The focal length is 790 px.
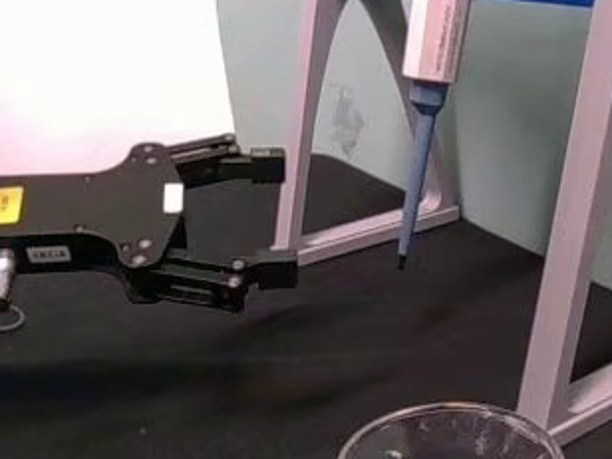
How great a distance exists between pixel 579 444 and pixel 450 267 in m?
0.22

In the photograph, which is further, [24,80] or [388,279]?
[24,80]

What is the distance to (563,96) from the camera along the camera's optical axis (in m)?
0.52

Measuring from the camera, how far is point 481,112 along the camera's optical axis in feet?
2.00

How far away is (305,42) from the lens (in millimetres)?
563

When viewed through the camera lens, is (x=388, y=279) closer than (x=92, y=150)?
Yes

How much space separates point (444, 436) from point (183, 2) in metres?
0.98

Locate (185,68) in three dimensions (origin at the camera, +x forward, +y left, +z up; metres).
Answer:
(1.094, 0.157, 0.214)

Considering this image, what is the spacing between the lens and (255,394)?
1.462 ft

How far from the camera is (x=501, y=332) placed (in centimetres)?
47.6

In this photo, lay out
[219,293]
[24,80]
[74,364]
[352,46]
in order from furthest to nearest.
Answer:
[24,80]
[352,46]
[74,364]
[219,293]

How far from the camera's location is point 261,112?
103.2 cm

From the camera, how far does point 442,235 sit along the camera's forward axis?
2.080 ft

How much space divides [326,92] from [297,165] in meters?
0.28

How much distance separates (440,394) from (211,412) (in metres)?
0.12

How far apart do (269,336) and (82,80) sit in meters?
0.65

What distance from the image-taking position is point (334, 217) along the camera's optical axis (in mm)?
696

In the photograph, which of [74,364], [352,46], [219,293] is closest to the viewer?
[219,293]

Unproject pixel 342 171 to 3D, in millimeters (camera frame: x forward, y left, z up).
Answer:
(813, -40, 59)

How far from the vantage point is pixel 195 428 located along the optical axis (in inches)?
16.61

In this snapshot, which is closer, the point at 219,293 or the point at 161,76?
the point at 219,293

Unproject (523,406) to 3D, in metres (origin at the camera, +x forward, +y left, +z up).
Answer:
(0.375, -0.108, -0.088)

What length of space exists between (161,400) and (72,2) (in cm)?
70.2
